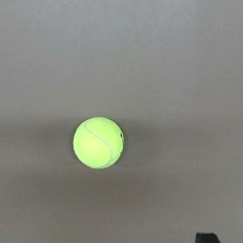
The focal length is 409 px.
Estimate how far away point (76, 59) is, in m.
0.55
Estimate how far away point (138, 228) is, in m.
0.58
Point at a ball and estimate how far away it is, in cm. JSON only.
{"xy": [97, 142], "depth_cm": 47.9}
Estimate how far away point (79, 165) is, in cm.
56.9
